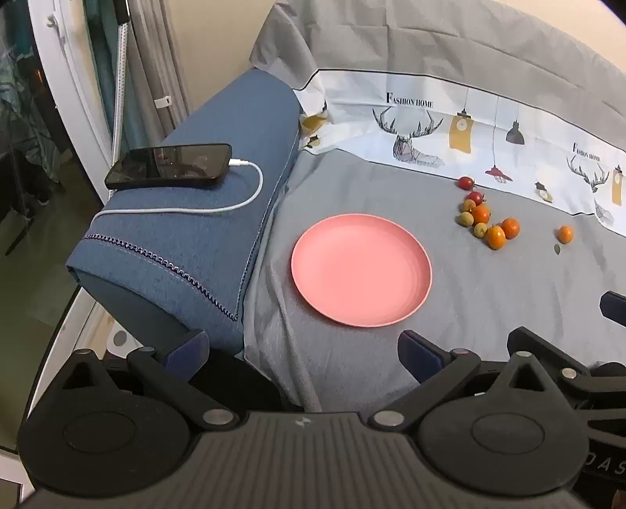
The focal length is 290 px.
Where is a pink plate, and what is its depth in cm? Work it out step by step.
Position in the image: (359, 269)
Edge pixels: (291, 256), (430, 284)
Apparent size = √((430 - 291)² + (284 - 256)²) = 142 px
Actual size ≈ 19.9 cm
Distance = focal length × actual size / apparent size = 290 × 19.9 / 142 = 40.6 cm
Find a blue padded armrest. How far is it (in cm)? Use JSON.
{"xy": [190, 264], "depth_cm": 26.8}
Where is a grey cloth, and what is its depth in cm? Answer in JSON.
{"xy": [329, 366], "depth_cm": 33.3}
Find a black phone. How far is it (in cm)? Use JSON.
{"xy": [179, 165], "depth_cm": 31.2}
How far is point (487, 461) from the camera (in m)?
0.039
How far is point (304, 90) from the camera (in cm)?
59.2
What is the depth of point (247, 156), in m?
0.389
